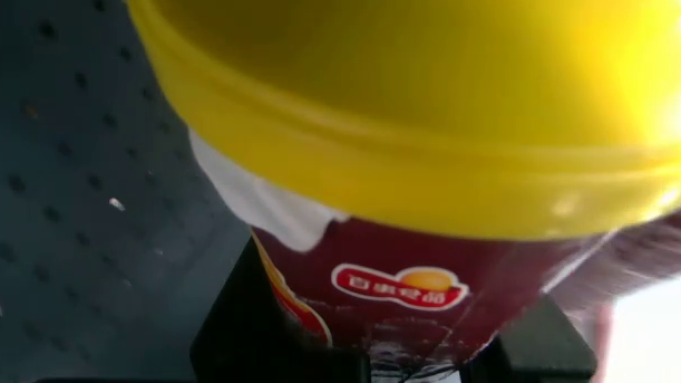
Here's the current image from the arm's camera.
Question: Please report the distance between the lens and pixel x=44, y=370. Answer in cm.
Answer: 20.9 cm

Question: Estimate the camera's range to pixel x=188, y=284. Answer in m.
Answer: 0.285 m

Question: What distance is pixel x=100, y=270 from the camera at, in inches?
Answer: 8.7 in

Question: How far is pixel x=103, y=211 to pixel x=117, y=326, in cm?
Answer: 8.8 cm

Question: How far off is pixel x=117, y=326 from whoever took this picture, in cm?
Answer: 24.4 cm

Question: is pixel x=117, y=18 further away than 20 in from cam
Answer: no

